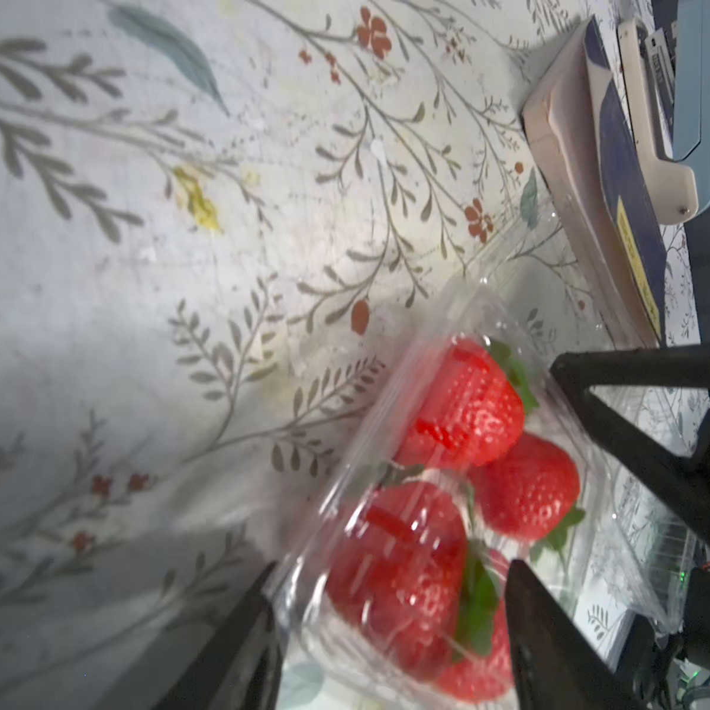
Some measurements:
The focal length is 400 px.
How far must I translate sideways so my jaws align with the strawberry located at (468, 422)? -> 2.2 cm to the right
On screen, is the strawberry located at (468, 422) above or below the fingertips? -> above
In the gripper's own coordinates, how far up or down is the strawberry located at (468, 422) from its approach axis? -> 1.9 cm up
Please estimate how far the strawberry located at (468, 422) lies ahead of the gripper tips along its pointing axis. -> about 3.3 cm
